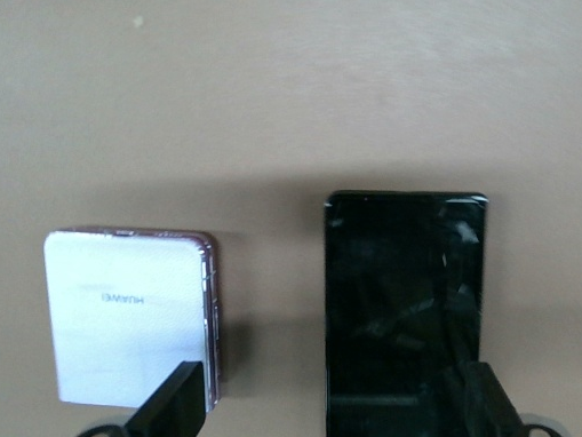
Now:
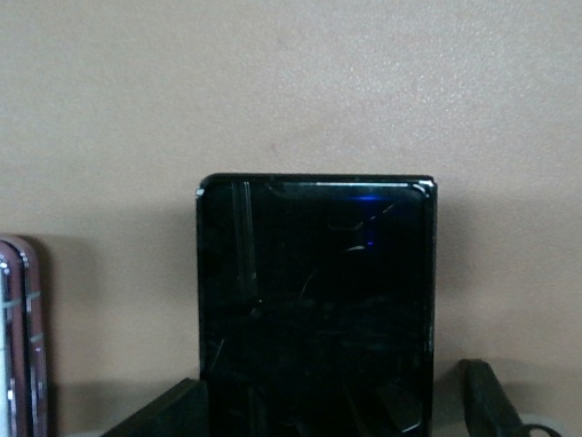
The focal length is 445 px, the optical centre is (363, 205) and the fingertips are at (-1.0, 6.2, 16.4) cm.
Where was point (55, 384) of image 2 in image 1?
[224, 329]
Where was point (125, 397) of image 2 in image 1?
[267, 337]
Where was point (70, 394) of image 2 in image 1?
[231, 335]
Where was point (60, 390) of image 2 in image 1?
[226, 333]
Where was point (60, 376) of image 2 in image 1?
[224, 325]
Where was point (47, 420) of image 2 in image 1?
[219, 354]
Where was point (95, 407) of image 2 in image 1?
[245, 344]
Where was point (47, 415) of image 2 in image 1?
[219, 351]
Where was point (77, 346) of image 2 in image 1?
[236, 305]
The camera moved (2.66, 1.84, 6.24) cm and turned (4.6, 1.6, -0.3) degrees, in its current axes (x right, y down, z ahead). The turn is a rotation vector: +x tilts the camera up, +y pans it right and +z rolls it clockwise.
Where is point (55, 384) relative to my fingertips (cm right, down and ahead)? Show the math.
In image 1: (224, 329)
Lens distortion: small
With the camera's turn undone = (224, 329) rotated by (-4.6, -1.6, 0.3) degrees = (206, 369)
Shift in x = 206 − 55 = 151 px
Pixels from centre = 206 − 363 = -157 px
Depth = (focal length × move right − pixels from centre × move ahead) / shift = (445 × 2.66 − (-157) × 6.24) / 151 = (1183.7 − (-979.68)) / 151 = 2163.38 / 151 = 14.3 cm
Right of the camera ≈ -10.0 cm
Down from the camera ≈ 5.9 cm
Offset = (right, down, depth) − fingertips = (-10.0, 5.9, 14.3) − (-1.0, 6.2, 16.4) = (-9.0, -0.3, -2.1) cm
If I closed now, would that point be between the fingertips? no
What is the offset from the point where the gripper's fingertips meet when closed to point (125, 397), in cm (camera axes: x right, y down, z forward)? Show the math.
In image 1: (267, 337)
Lens distortion: small
With the camera's turn undone = (267, 337) rotated by (-4.6, -1.6, 0.3) degrees = (250, 377)
Shift in x = 250 − 125 = 125 px
Pixels from centre = 250 − 363 = -113 px
Depth = (focal length × move right − pixels from centre × move ahead) / shift = (445 × 2.66 − (-113) × 6.24) / 125 = (1183.7 − (-705.12)) / 125 = 1888.82 / 125 = 15.1 cm
Right of the camera ≈ -8.2 cm
Down from the camera ≈ 6.6 cm
Offset = (right, down, depth) − fingertips = (-8.2, 6.6, 15.1) − (-1.0, 6.2, 16.4) = (-7.2, 0.4, -1.3) cm
If I closed now, would that point be between the fingertips? no
